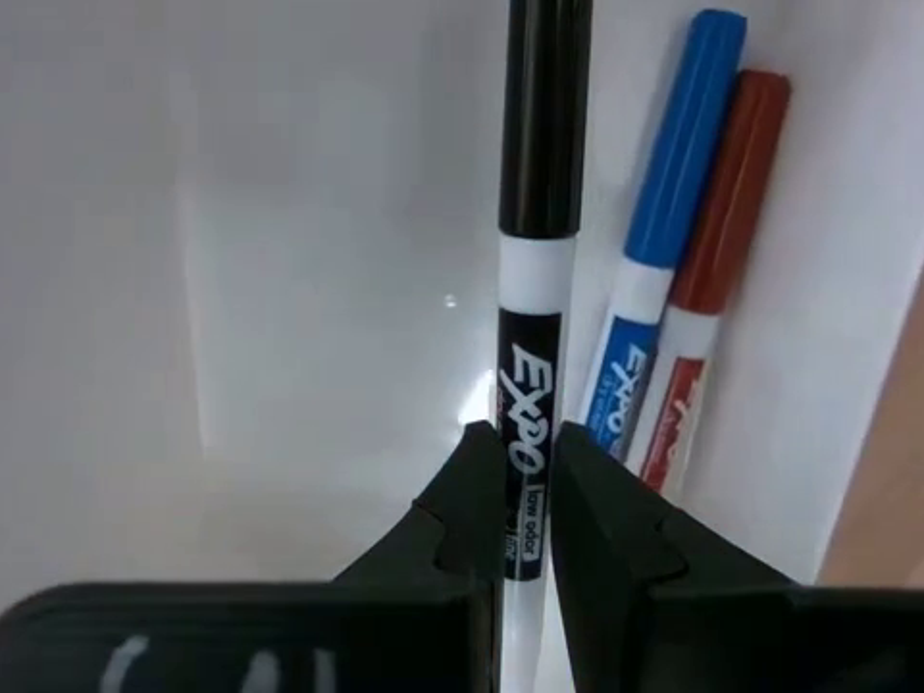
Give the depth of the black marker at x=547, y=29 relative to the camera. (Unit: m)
0.075 m
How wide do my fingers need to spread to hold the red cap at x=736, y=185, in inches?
0.5 in
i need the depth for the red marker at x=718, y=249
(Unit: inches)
4.8 in
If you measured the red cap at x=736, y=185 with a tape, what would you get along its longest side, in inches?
1.8 in
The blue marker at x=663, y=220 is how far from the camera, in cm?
12.0 cm
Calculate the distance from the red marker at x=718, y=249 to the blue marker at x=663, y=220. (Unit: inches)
0.5 in
